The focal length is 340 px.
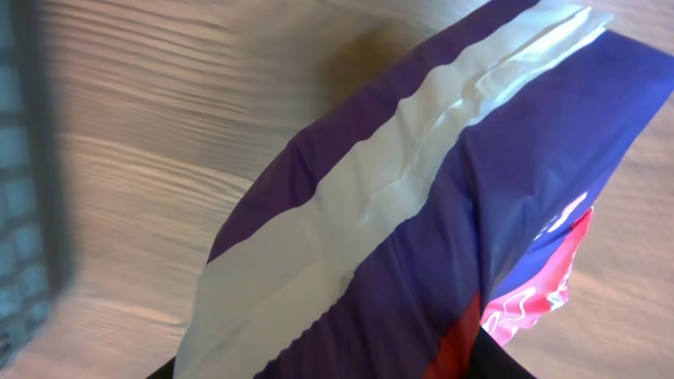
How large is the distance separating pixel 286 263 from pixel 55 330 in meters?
0.422

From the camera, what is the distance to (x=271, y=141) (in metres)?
0.237

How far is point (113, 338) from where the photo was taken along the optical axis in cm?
35.1

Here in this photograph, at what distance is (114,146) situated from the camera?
258 millimetres

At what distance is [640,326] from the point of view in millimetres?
249

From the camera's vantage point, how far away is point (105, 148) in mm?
260

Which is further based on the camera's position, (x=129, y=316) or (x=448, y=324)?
(x=129, y=316)

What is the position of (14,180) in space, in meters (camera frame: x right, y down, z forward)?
(-0.215, -0.007, 0.225)

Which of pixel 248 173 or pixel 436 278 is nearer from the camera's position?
pixel 436 278

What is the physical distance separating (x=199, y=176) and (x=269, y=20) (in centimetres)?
12.2

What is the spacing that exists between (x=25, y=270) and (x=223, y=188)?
6.27 inches

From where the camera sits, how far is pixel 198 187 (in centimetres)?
26.1

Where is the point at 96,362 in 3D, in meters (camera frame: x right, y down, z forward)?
(-0.267, 0.190, 0.373)

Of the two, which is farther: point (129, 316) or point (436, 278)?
point (129, 316)

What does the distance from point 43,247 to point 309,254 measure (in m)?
0.288

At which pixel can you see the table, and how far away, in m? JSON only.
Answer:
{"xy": [159, 138], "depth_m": 0.249}

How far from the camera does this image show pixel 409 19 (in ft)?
0.639

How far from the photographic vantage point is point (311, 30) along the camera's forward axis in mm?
205
